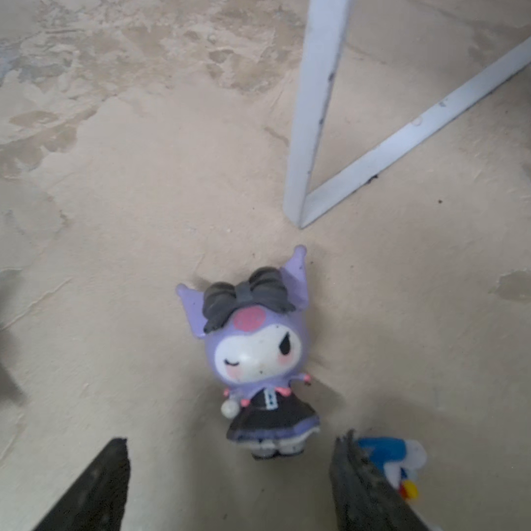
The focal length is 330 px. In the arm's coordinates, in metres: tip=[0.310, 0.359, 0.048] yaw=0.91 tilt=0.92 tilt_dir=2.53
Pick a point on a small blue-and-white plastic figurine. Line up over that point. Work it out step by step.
Small blue-and-white plastic figurine: pixel (392, 454)
Spot straight below the gripper: (233, 458)
Error right in the picture ≈ 0.055 m
Error up in the picture ≈ 0.001 m
Picture right, in the arm's axes = (cos(yaw), sin(yaw)) = (cos(0.91), sin(0.91)) = (0.614, 0.790)
Picture up, in the arm's axes = (-sin(yaw), cos(yaw)) = (-0.790, 0.614)
Move = error right × picture right + error up × picture up = 0.055 × (0.614, 0.790) + 0.001 × (-0.790, 0.614) = (0.033, 0.044) m
Goal = tip + move = (0.310, 0.359) + (0.033, 0.044) = (0.343, 0.403) m
Distance to move = √(0.033² + 0.044²) = 0.055 m
Already lined up (within 0.02 m)? 0.055 ≥ 0.02, so no
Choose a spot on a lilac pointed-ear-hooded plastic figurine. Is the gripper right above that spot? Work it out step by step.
Lilac pointed-ear-hooded plastic figurine: pixel (254, 349)
Spot straight below the gripper: (233, 458)
Error right in the picture ≈ 0.009 m
Error up in the picture ≈ 0.030 m
Picture right, in the arm's axes = (cos(yaw), sin(yaw)) = (cos(0.91), sin(0.91)) = (0.614, 0.790)
Picture up, in the arm's axes = (-sin(yaw), cos(yaw)) = (-0.790, 0.614)
Move = error right × picture right + error up × picture up = 0.009 × (0.614, 0.790) + 0.030 × (-0.790, 0.614) = (-0.018, 0.026) m
Goal = tip + move = (0.310, 0.359) + (-0.018, 0.026) = (0.292, 0.385) m
Distance to move = √((-0.018)² + 0.026²) = 0.032 m
Lined up (within 0.02 m)? 0.032 ≥ 0.02, so no
